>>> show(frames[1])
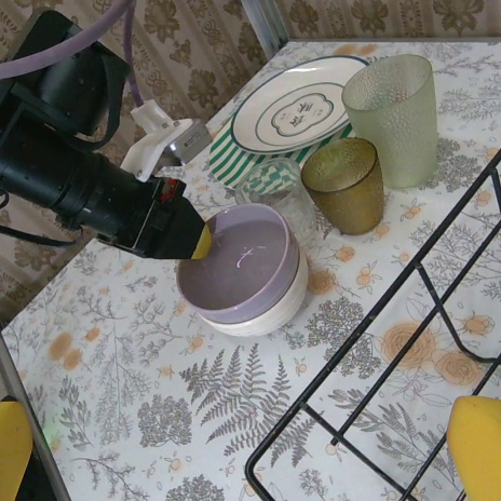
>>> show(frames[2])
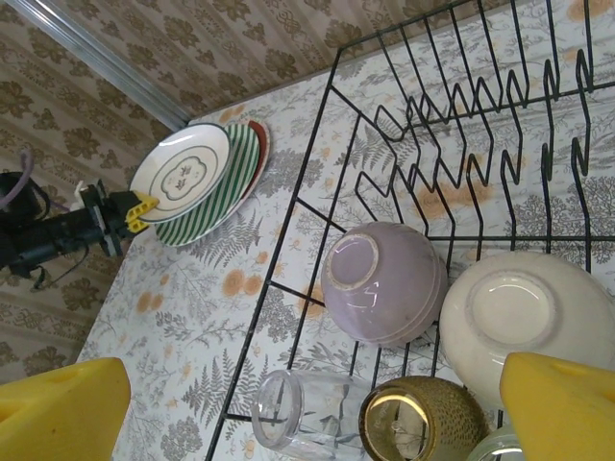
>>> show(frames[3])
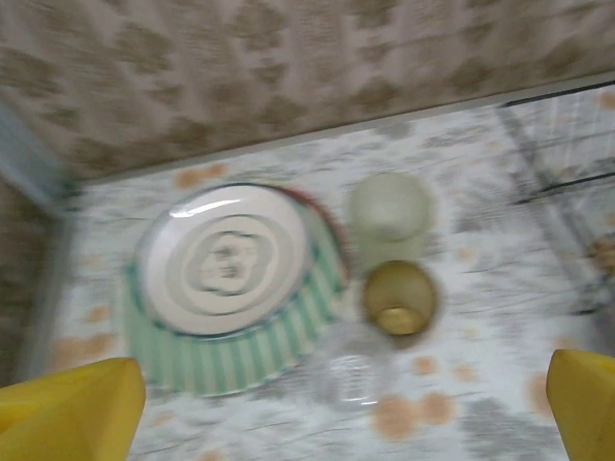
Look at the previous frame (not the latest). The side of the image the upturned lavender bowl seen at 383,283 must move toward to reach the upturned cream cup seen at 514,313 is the right.
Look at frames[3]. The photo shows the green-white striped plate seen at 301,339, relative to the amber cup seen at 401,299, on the left.
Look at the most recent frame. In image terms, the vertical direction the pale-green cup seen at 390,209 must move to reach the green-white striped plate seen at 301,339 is down.
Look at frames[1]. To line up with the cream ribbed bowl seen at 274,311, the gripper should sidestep right.
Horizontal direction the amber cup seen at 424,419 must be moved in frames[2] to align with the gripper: left.
